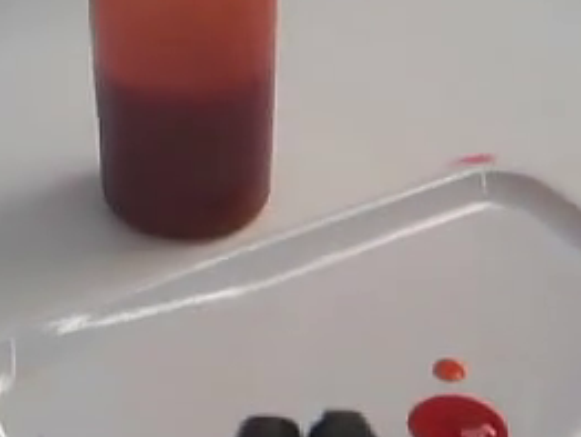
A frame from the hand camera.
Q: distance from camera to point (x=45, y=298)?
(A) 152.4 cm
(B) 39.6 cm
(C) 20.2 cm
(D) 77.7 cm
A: (B)
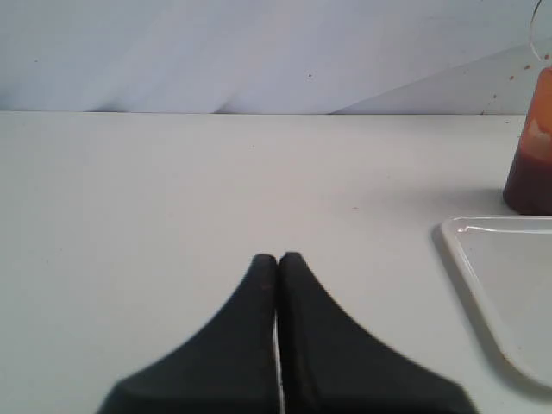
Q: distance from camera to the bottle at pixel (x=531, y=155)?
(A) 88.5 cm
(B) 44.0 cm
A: (B)
